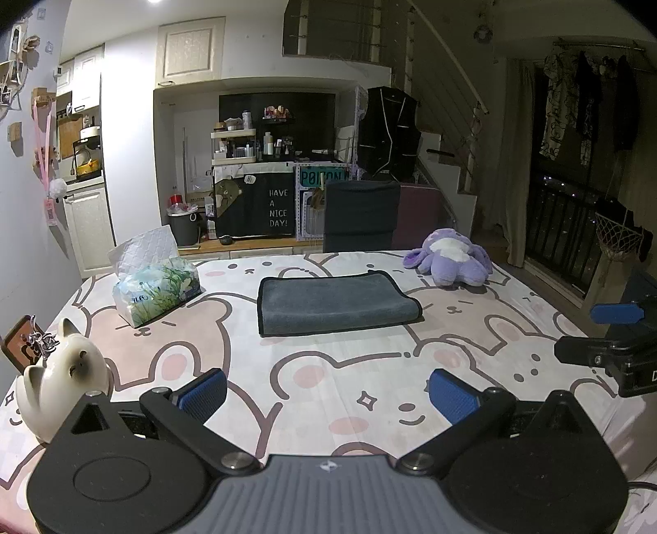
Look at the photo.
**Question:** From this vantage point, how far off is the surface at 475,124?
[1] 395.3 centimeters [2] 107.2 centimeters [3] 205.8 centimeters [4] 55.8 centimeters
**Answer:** 3

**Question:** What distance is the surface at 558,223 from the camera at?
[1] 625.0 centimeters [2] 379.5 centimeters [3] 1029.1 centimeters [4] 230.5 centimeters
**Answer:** 4

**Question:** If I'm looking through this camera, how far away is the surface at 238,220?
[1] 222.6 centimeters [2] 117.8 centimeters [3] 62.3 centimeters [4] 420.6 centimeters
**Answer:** 1

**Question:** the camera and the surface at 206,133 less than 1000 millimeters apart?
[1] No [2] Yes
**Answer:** 1

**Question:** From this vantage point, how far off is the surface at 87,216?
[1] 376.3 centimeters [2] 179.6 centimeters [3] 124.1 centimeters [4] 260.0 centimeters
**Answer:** 2

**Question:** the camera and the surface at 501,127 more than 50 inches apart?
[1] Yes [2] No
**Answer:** 1

